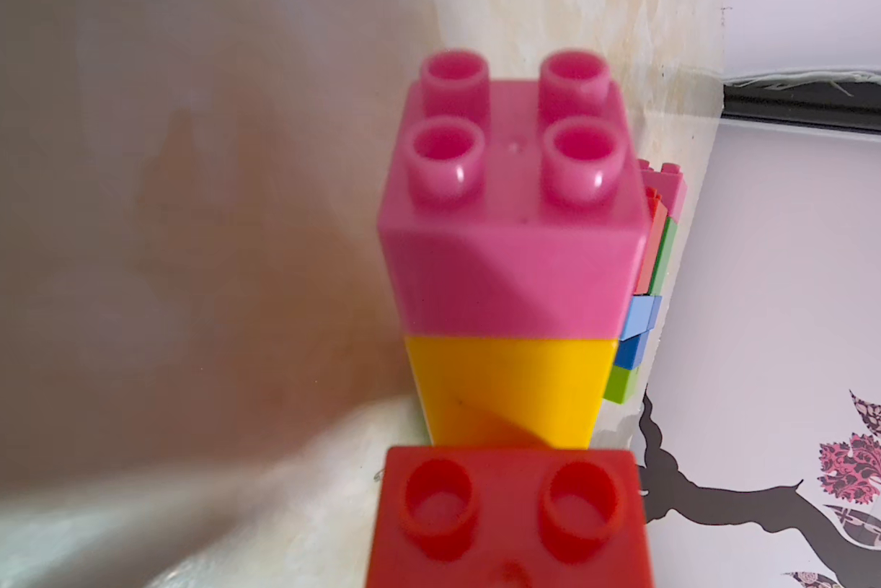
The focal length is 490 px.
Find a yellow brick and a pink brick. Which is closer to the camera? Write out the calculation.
Yellow brick: at (502, 392), depth ≈ 8.2 cm
Pink brick: at (512, 205), depth ≈ 6.0 cm
Depths: 6.0 < 8.2
Closer: pink brick
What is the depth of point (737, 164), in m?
0.678
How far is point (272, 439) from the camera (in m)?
0.093
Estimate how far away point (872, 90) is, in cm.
59.9
